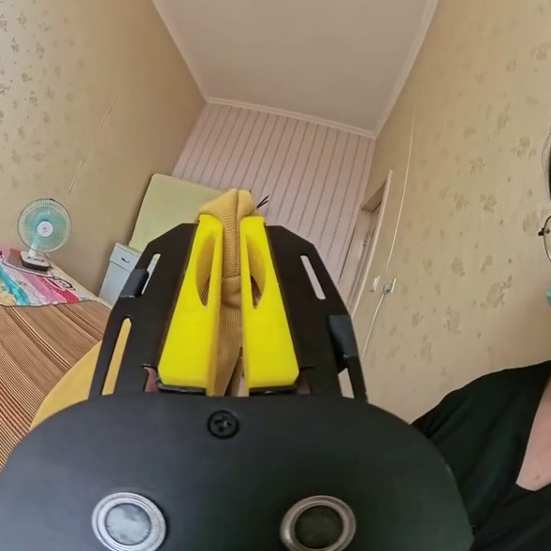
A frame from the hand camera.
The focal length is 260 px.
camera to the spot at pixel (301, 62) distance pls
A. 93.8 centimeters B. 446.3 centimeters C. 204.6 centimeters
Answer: C
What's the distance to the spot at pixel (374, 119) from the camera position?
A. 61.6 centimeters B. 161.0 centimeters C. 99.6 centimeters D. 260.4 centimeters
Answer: D
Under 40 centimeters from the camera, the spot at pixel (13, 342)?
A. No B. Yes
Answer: A
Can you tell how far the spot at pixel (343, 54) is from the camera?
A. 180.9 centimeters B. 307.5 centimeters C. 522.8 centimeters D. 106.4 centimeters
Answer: A
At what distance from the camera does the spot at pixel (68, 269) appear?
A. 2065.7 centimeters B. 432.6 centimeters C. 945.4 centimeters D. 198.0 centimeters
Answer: D
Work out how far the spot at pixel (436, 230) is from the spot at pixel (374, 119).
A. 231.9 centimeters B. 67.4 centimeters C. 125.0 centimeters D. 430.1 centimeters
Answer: A
